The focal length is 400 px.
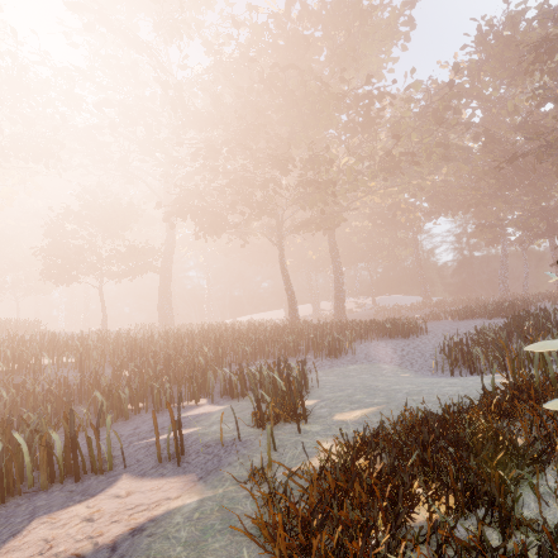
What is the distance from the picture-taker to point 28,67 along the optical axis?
28.5 metres

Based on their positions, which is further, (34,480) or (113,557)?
(34,480)

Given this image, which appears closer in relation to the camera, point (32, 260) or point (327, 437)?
point (327, 437)

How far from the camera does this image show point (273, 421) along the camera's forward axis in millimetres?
9018

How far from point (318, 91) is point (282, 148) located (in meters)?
5.71

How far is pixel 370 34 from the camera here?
3967 cm

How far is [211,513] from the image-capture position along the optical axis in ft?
16.3

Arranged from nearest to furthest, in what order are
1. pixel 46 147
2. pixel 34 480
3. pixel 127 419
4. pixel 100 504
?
pixel 100 504 < pixel 34 480 < pixel 127 419 < pixel 46 147

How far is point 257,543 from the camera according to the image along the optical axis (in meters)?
3.90

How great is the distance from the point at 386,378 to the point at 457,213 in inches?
2114

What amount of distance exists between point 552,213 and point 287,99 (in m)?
34.3

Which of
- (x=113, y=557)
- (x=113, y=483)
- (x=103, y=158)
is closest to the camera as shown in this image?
(x=113, y=557)

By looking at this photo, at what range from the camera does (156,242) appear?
2520 inches

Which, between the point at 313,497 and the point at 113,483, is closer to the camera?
the point at 313,497

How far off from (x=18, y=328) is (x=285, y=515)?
33.9 m

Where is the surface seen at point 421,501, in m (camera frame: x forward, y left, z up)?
(4.23, -1.57, -2.41)

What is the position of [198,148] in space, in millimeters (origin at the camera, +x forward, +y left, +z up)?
(29413, 5549, 9239)

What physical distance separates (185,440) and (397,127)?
35947 millimetres

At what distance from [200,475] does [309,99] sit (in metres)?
34.3

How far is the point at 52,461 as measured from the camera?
7.38 m

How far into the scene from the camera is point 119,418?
1265 centimetres

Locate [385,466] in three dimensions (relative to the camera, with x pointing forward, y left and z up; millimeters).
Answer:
(4541, -1244, -2154)

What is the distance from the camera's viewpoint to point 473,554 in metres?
3.32
